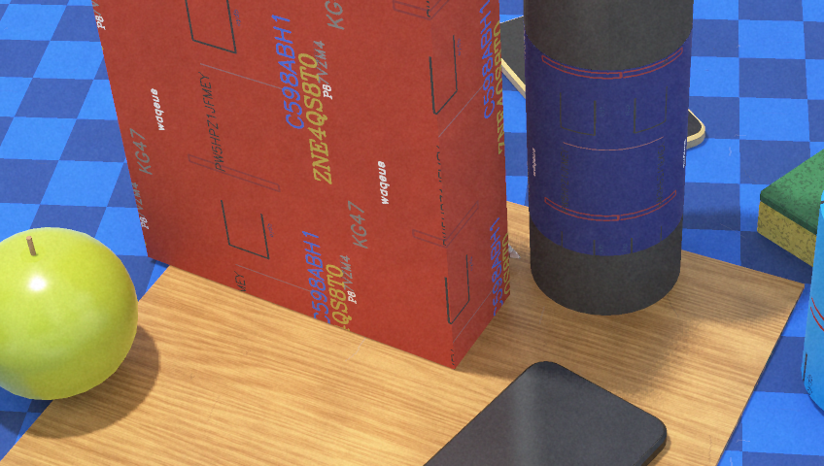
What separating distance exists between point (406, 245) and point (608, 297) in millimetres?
115

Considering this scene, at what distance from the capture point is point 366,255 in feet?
2.750

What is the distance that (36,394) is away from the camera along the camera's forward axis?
83.2 centimetres

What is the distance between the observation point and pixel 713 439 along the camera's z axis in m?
0.816

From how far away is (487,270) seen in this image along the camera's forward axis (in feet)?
2.812

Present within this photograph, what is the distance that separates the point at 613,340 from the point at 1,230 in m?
0.337

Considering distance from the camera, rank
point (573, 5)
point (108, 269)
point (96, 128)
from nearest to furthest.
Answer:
point (573, 5) → point (108, 269) → point (96, 128)

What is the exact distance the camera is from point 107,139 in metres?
1.015

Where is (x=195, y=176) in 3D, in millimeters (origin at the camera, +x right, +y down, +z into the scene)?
(-105, -28, 868)

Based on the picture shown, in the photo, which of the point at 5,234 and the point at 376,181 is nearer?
the point at 376,181

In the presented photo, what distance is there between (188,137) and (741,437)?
294 mm

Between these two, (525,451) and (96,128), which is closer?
(525,451)

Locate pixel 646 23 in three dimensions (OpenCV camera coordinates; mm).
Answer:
(101, -90, 767)

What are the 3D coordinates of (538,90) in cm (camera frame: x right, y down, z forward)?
(5.7, -6.5, 81.1)

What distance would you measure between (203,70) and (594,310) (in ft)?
0.738

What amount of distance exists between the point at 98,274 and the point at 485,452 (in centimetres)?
19.6

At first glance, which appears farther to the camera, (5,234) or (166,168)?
(5,234)

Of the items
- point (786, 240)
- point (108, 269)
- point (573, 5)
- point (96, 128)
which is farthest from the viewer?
point (96, 128)

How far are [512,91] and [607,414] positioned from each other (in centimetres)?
26.4

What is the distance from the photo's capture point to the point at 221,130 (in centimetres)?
83.6

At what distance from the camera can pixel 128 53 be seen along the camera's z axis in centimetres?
83.6

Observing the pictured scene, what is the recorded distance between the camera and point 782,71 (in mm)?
1022

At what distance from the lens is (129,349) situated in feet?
2.898
